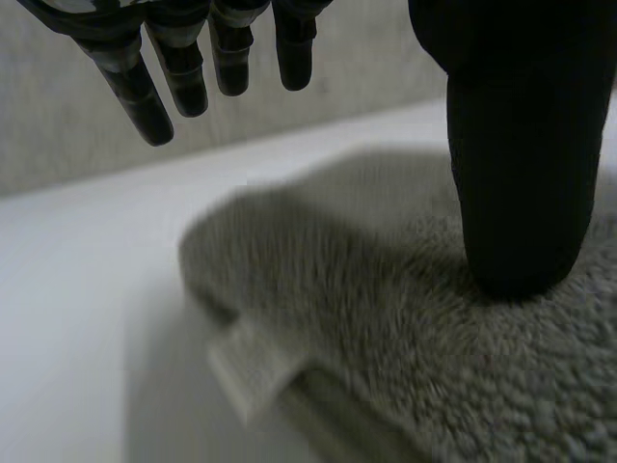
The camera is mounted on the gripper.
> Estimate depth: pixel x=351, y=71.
~69.2 cm
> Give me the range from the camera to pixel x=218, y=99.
~62.3 cm
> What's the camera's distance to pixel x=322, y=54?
~66.1 cm
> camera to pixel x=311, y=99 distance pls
~68.0 cm
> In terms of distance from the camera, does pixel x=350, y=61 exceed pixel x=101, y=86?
yes
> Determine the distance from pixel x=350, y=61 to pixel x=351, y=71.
~1.8 cm
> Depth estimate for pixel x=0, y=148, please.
~53.4 cm
